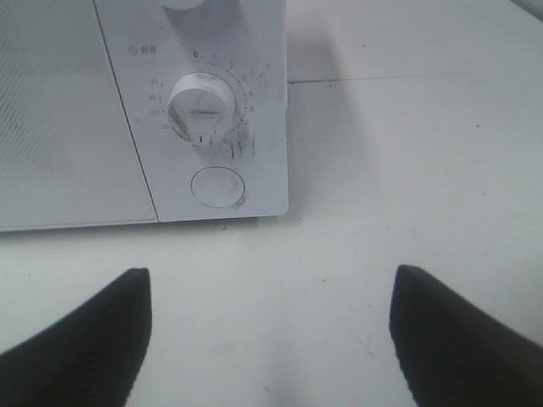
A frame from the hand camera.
> If the gripper were to line up with the round button located at (217, 186), would it shift left or right?
left
